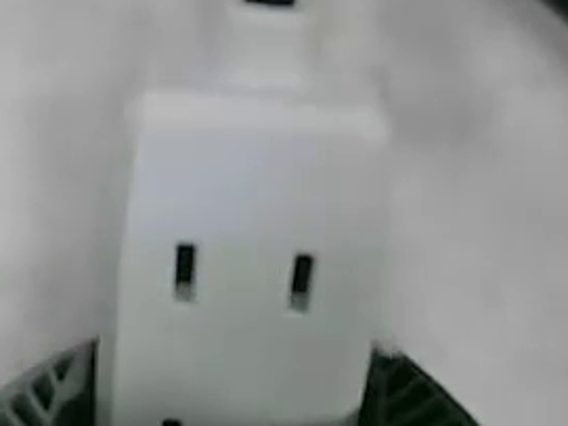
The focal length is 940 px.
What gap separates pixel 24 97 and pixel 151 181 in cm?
2.2

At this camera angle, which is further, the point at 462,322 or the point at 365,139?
the point at 462,322

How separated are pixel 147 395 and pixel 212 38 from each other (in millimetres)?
41

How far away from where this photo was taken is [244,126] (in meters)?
0.094

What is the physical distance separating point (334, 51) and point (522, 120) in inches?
0.97

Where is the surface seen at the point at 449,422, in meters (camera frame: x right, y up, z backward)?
(0.019, -0.024, -0.111)

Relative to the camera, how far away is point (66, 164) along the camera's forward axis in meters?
0.112

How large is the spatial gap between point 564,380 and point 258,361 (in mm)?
51

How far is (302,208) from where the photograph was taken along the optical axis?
3.83 inches

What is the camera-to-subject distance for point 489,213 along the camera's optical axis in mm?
121

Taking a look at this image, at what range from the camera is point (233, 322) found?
0.336ft

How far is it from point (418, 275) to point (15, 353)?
0.177 feet

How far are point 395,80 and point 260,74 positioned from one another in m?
0.020

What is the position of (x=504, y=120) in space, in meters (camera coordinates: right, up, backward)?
(0.026, 0.011, -0.115)

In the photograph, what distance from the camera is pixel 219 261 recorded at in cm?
9.9

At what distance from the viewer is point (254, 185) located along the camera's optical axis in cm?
9.6

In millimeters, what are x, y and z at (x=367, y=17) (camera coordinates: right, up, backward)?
(9, 22, -108)

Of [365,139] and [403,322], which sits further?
[403,322]

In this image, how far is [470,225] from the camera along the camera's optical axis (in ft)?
0.399

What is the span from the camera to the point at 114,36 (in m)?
0.105
